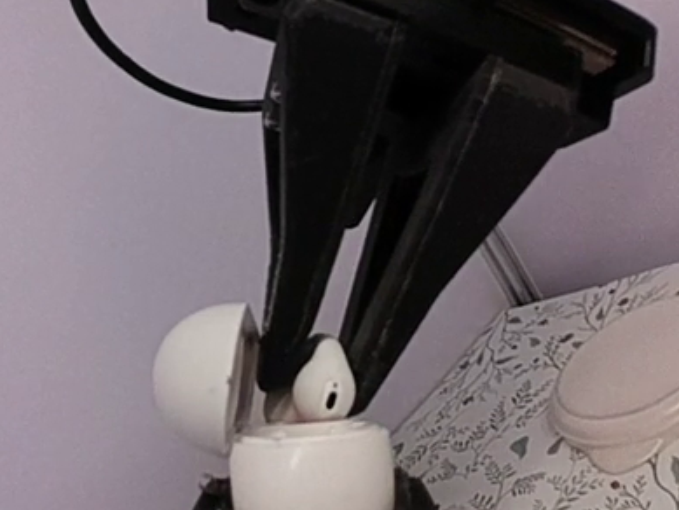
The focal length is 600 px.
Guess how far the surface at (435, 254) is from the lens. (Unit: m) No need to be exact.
0.11 meters
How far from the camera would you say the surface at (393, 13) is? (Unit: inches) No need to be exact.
4 inches
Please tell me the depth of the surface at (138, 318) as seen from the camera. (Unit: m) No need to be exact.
0.54 meters
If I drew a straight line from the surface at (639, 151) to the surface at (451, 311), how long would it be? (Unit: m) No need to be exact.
0.31 meters
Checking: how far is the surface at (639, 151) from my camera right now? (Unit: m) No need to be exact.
0.61 meters
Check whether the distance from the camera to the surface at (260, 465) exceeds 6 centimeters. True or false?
true
